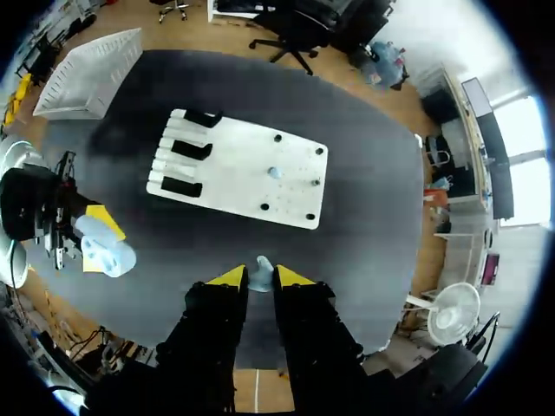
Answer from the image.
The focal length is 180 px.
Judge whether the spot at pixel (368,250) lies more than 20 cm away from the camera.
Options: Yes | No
Yes
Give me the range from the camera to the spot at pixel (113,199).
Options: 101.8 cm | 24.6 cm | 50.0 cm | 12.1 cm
24.6 cm
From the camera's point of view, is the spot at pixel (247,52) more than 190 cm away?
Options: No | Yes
No
